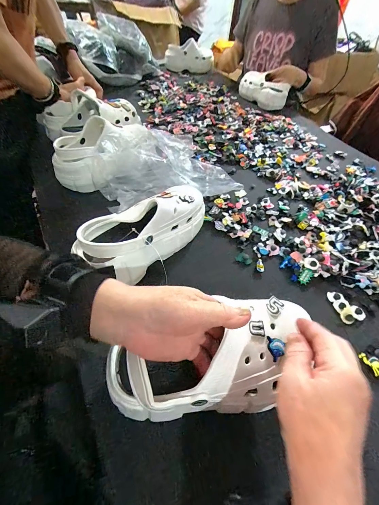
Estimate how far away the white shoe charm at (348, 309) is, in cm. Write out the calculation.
Opposite edges: (326, 293), (363, 320)
Real size ≈ 7.5 cm
Apparent size = sqrt((363 - 326)^2 + (320 - 293)^2) = 46 px
Focal length ≈ 240 px
Depth = focal length * real size / apparent size = 240 * 7.5 / 46 = 39.1 cm
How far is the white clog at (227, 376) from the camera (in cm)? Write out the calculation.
Opposite edges: (110, 348), (297, 330)
Real size ≈ 20.7 cm
Apparent size = sqrt((297 - 110)^2 + (348 - 330)^2) = 188 px
Depth = focal length * real size / apparent size = 240 * 20.7 / 188 = 26.4 cm
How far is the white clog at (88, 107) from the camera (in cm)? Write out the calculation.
Opposite edges: (38, 121), (131, 103)
Real size ≈ 25.2 cm
Apparent size = sqrt((131 - 38)^2 + (121 - 103)^2) = 95 px
Depth = focal length * real size / apparent size = 240 * 25.2 / 95 = 63.7 cm
